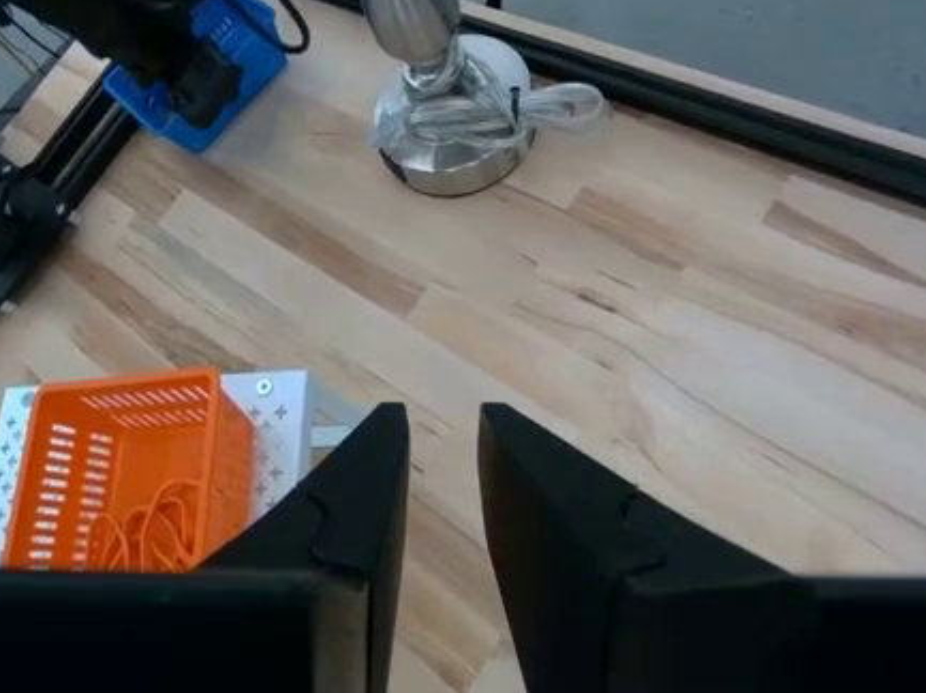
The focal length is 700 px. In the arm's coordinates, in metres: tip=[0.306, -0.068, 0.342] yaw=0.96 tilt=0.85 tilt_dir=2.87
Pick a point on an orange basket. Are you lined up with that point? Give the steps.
Orange basket: at (135, 469)
Spot straight below the gripper: (610, 572)
Gap right in the picture ≈ -0.239 m
Gap up in the picture ≈ 0.051 m
Picture right, in the arm's axes = (cos(yaw), sin(yaw)) = (cos(0.96), sin(0.96)) = (0.574, 0.819)
Picture up, in the arm's axes = (-sin(yaw), cos(yaw)) = (-0.819, 0.574)
Move = gap right * picture right + gap up * picture up = -0.239 * (0.574, 0.819) + 0.051 * (-0.819, 0.574) = (-0.179, -0.166) m
Goal = tip + move = (0.306, -0.068) + (-0.179, -0.166) = (0.127, -0.234) m
Length of the move = sqrt((-0.179)^2 + (-0.166)^2) = 0.244 m
Lined up (within 0.02 m)? 0.244 >= 0.02, so no
